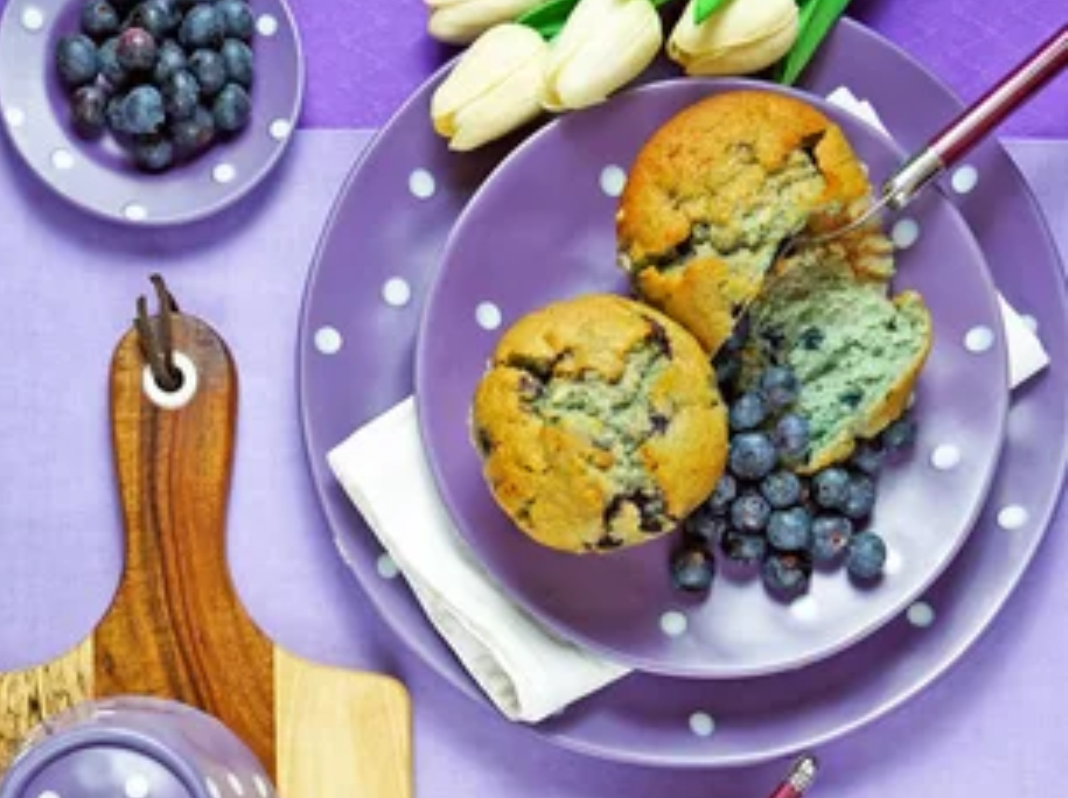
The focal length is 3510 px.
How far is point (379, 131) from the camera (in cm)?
125.8
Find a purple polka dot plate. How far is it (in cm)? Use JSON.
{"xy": [635, 582], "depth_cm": 124.3}
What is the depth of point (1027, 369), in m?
1.251
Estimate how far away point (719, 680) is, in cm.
126.4
